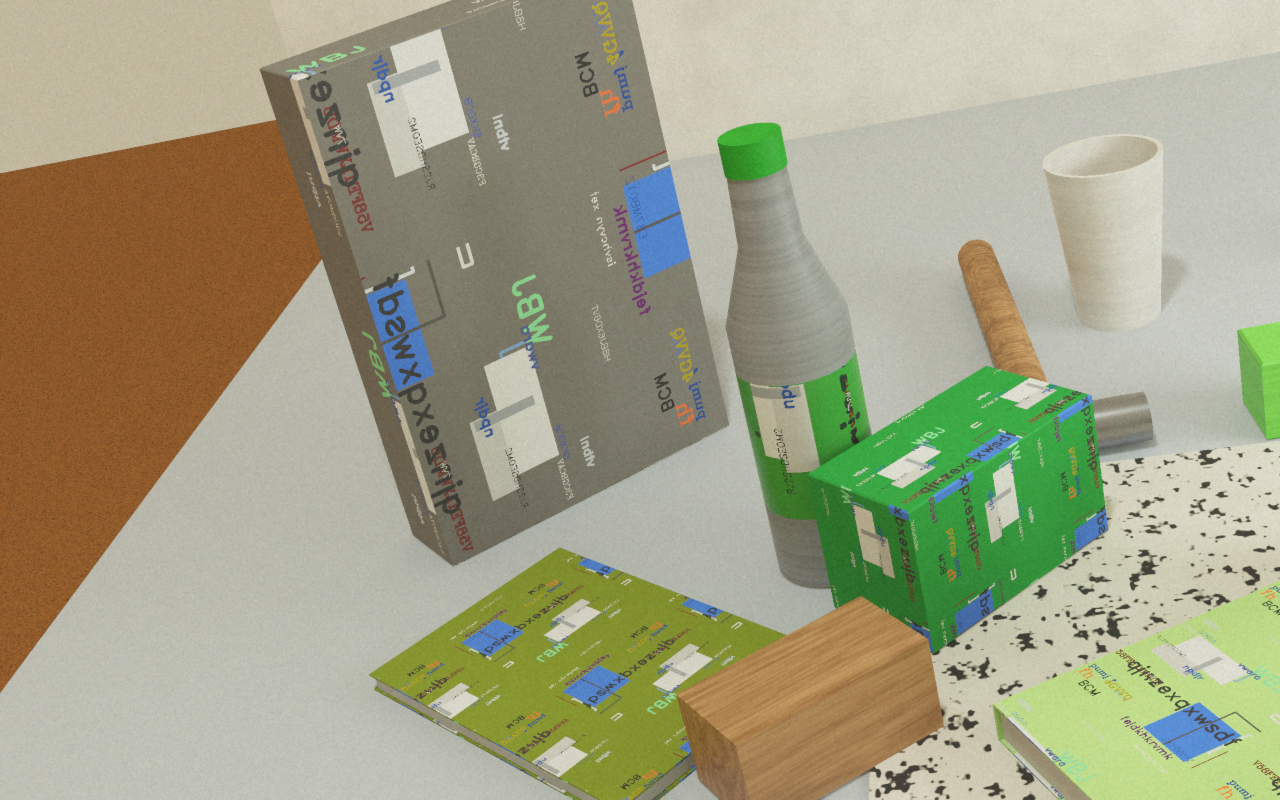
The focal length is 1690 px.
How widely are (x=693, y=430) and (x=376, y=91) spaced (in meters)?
0.293

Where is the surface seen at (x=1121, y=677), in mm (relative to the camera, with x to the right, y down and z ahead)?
(201, 116, 705)

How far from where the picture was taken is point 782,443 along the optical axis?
0.819m

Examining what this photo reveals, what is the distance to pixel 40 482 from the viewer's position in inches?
125.80

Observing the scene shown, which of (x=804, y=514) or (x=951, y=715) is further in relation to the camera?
(x=804, y=514)

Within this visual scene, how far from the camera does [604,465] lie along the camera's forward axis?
0.996m

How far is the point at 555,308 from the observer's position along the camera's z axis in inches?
37.39

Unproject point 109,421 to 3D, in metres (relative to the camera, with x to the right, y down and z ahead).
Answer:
(-1.066, 0.043, 3.393)

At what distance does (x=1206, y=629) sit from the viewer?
72.0 cm

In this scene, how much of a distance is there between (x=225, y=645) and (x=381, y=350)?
190mm

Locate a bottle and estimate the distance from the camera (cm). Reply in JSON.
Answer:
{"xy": [787, 347], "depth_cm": 79.3}

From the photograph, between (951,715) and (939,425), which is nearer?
(951,715)

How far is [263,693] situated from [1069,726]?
0.422 meters

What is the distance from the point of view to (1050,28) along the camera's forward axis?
56.75 inches

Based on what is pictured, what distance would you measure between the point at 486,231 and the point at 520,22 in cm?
11.2

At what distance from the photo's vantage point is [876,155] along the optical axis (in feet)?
4.668

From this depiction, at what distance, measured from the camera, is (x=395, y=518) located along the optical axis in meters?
1.028

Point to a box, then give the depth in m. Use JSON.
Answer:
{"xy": [502, 255], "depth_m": 0.923}

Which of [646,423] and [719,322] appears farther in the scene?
[719,322]
